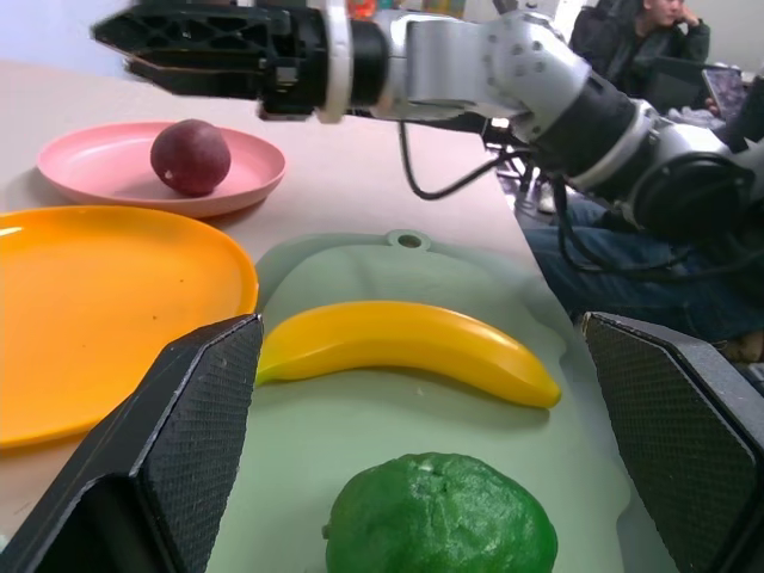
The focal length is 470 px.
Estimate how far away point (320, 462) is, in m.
0.194
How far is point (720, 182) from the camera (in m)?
0.265
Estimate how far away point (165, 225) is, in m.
0.320
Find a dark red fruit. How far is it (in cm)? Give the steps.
Position in the image: (191, 155)
Edge pixels: (170, 188), (211, 124)
Span in the image = sqrt((211 - 170)^2 + (188 - 124)^2) = 76 px
True span: about 6.2 cm
Depth = focal length * true span / span in the image = 470 * 6.2 / 76 = 38.3 cm
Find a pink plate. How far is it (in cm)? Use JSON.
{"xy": [108, 178], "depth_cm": 40.0}
